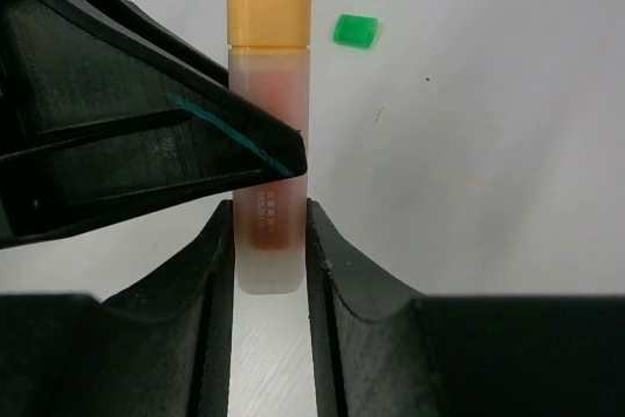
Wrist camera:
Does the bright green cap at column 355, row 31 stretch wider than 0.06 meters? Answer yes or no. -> no
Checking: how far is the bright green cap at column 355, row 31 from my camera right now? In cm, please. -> about 37 centimeters
